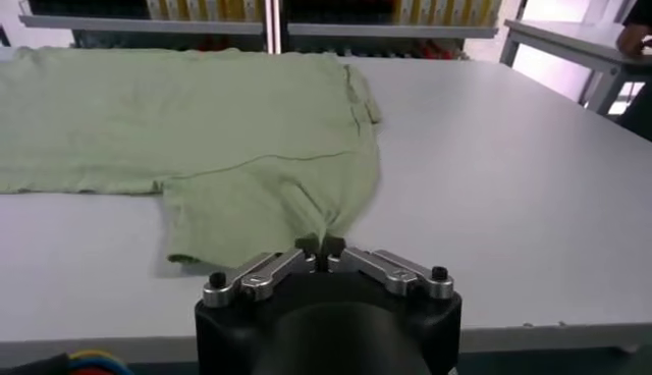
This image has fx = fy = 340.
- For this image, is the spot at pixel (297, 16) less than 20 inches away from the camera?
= No.
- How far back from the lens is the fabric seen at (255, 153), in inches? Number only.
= 13
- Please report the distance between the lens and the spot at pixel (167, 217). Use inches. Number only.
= 10
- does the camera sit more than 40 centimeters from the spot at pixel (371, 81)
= Yes.
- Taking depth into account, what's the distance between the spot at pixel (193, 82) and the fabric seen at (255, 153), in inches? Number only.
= 10
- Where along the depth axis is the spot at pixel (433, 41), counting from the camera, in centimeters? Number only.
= 164
